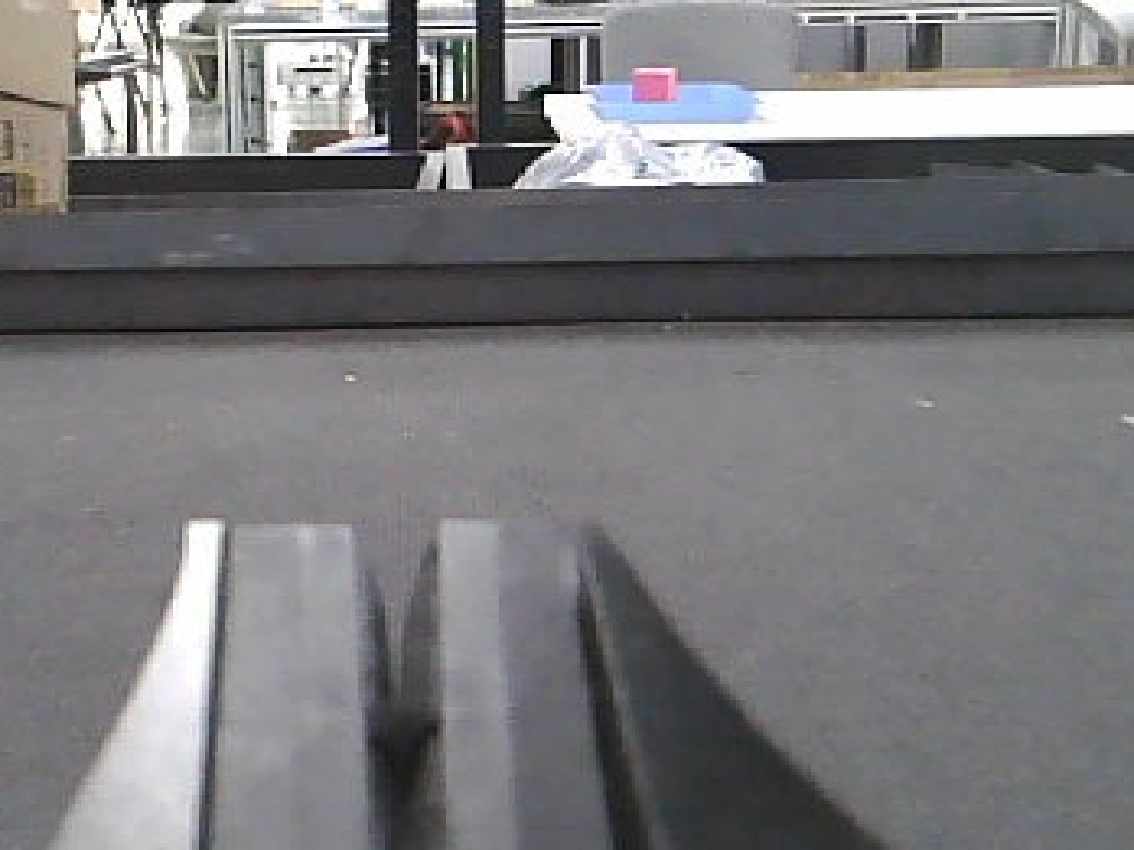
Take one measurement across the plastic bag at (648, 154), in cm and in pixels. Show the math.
Actual size ≈ 22.0 cm
Opposite edges: (538, 157), (744, 153)
Apparent size = √((744 - 538)² + (157 - 153)²) = 206 px
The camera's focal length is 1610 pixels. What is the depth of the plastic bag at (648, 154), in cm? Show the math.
Distance from the camera = focal length × actual size / apparent size = 1610 × 22.0 / 206 = 171.9 cm
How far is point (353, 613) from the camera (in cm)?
10.0
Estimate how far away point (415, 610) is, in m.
0.106
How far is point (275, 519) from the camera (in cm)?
68.8
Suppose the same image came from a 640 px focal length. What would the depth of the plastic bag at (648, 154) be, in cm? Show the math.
Distance from the camera = focal length × actual size / apparent size = 640 × 22.0 / 206 = 68.3 cm
